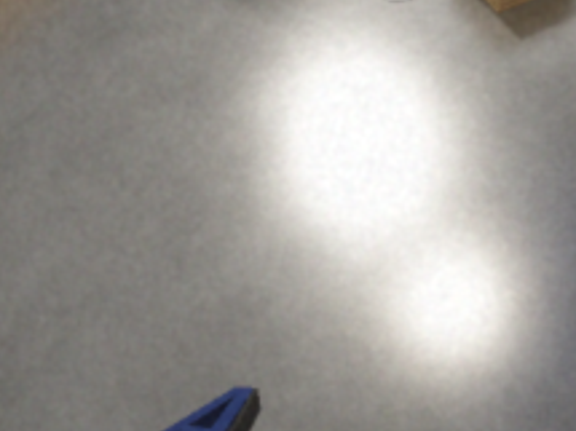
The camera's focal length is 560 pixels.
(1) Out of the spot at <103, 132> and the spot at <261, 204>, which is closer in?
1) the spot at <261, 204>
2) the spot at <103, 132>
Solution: 1
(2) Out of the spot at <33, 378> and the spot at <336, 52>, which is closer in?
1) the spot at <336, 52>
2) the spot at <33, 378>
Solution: 2
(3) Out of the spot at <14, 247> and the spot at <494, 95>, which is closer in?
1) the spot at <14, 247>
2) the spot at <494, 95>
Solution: 2
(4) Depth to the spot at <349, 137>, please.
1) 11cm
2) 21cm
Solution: 2
